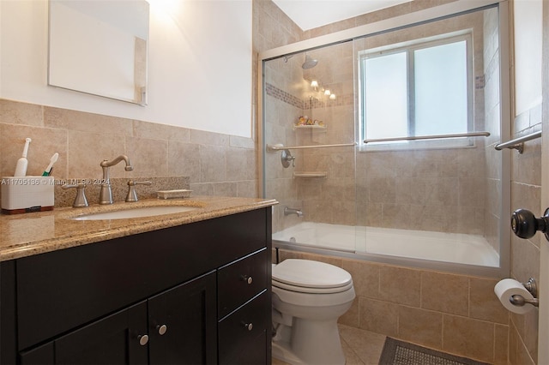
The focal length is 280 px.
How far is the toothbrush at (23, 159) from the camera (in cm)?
91.8
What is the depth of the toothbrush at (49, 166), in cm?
99.0
